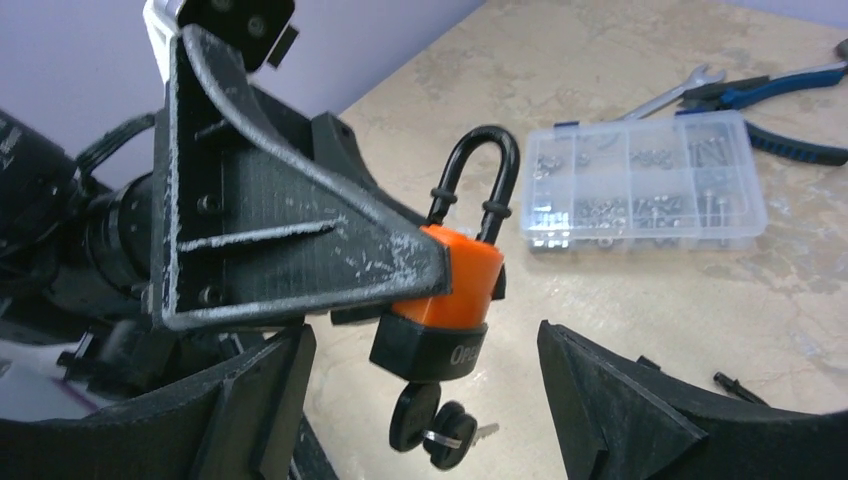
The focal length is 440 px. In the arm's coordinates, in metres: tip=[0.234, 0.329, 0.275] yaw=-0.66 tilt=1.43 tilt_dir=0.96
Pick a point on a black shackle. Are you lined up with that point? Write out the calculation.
Black shackle: pixel (490, 134)
Where the gripper would land if lowered vertically: (426, 322)
Gap right in the image ≈ 0.032 m
Gap up in the image ≈ 0.059 m
Image right, in the arm's axes = (cos(yaw), sin(yaw)) = (cos(-0.66), sin(-0.66)) = (0.790, -0.613)
Image up, in the arm's axes = (-sin(yaw), cos(yaw)) = (0.613, 0.790)
Move = gap right × image right + gap up × image up = 0.032 × (0.790, -0.613) + 0.059 × (0.613, 0.790) = (0.061, 0.027) m
Target = tip + move = (0.234, 0.329) + (0.061, 0.027) = (0.295, 0.356) m
Distance to move = √(0.061² + 0.027²) = 0.067 m
Lined up (within 0.02 m)? 0.067 ≥ 0.02, so no
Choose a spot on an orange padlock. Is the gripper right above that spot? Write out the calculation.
Orange padlock: pixel (431, 330)
Where the gripper would land if lowered vertically: (426, 322)
Gap right in the image ≈ 0.010 m
Gap up in the image ≈ -0.014 m
Image right, in the arm's axes = (cos(yaw), sin(yaw)) = (cos(-0.66), sin(-0.66)) = (0.790, -0.613)
Image up, in the arm's axes = (-sin(yaw), cos(yaw)) = (0.613, 0.790)
Move = gap right × image right + gap up × image up = 0.010 × (0.790, -0.613) + (-0.014) × (0.613, 0.790) = (-0.001, -0.017) m
Target = tip + move = (0.234, 0.329) + (-0.001, -0.017) = (0.233, 0.312) m
Distance to move = √((-0.001)² + (-0.017)²) = 0.017 m
Lined up (within 0.02 m)? 0.017 < 0.02, so yes
